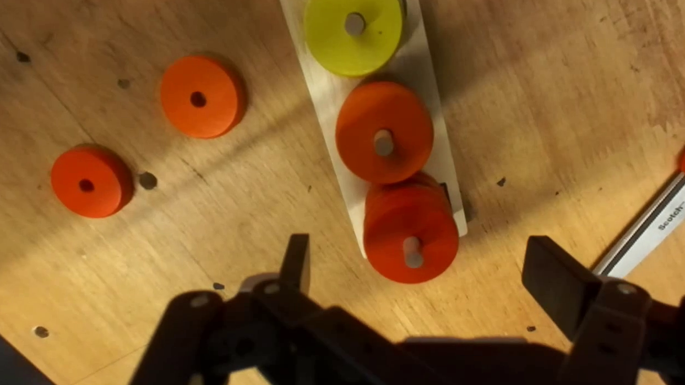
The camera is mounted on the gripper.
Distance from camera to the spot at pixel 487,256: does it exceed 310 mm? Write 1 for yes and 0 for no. 0
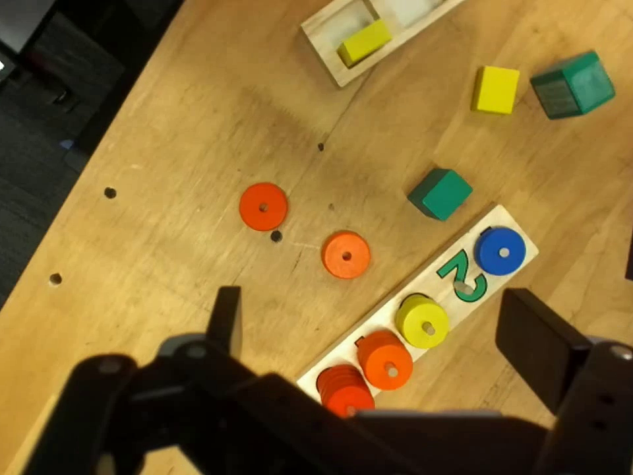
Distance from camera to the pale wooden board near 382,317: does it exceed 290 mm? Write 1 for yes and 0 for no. 1
